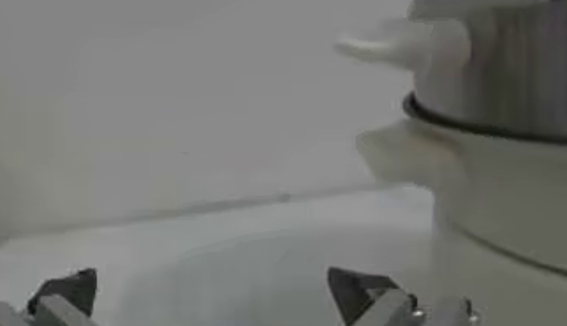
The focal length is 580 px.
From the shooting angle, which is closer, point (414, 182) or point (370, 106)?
point (414, 182)

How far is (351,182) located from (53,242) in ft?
1.113

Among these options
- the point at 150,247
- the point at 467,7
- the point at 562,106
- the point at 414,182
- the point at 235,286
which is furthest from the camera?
the point at 150,247

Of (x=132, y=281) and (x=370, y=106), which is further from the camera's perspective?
(x=370, y=106)

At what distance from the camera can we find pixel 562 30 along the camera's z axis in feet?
0.766

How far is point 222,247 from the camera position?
21.87 inches

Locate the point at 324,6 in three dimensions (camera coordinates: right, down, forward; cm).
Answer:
(4.2, -16.8, 63.1)

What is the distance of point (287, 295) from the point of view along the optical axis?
1.491 ft

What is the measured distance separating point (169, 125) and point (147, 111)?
0.099 ft

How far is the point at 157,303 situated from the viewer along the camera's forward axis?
0.445 metres

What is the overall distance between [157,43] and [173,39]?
1.8 cm

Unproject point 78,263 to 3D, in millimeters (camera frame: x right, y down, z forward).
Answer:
(-201, 99, 545)

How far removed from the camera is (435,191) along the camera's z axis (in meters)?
0.305

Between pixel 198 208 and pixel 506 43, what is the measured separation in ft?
1.521

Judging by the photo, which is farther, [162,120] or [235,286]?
[162,120]

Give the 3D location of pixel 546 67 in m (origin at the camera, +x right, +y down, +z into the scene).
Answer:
(0.100, -0.037, 0.243)

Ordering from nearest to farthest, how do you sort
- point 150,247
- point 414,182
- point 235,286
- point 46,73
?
point 414,182, point 235,286, point 150,247, point 46,73

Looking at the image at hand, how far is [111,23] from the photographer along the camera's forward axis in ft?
2.003

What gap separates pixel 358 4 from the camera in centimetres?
63.5

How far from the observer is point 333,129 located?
664 mm

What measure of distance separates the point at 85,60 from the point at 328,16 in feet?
0.888

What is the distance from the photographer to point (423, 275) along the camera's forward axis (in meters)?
0.472

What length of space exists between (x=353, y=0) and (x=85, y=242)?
38.5 centimetres
